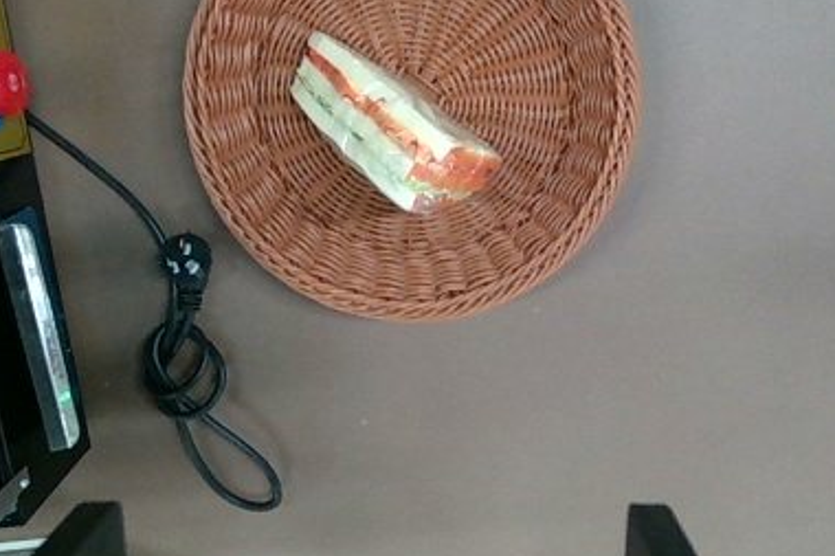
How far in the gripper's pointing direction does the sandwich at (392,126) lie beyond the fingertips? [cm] 35.2 centimeters
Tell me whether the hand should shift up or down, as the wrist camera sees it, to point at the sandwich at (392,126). Up
